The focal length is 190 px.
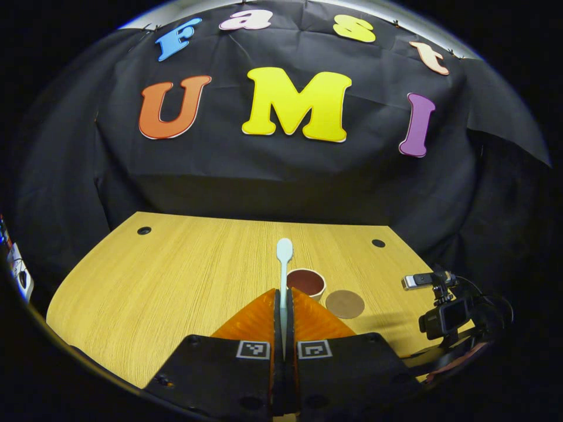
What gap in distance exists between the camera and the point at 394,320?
0.264m

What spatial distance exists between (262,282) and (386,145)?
0.595 m

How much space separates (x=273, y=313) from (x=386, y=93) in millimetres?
699

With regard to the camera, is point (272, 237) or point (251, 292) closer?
point (251, 292)

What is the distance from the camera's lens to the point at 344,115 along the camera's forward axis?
0.485 meters

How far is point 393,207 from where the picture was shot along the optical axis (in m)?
0.648

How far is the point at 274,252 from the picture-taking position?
0.465 m

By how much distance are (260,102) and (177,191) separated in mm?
433

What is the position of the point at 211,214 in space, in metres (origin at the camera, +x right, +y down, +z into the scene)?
(-0.253, 0.015, 0.643)

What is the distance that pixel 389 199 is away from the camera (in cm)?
63.3

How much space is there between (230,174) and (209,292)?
0.408 m

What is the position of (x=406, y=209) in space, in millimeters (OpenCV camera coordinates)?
(510, -10, 643)

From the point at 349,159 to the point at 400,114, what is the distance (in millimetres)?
271

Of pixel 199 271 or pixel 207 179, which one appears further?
pixel 207 179

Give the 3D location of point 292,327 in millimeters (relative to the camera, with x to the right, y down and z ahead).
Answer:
(6, 73, 86)

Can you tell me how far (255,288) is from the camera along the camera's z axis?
34.4 cm

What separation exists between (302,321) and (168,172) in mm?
651

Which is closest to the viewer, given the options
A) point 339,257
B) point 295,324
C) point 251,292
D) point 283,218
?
point 295,324

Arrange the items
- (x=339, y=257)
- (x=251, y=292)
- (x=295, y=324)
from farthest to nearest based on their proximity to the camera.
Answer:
(x=339, y=257) → (x=251, y=292) → (x=295, y=324)

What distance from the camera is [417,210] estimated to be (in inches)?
24.68

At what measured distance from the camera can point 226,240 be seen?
492 millimetres

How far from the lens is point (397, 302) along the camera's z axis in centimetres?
31.3

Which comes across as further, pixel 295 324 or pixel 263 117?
pixel 263 117
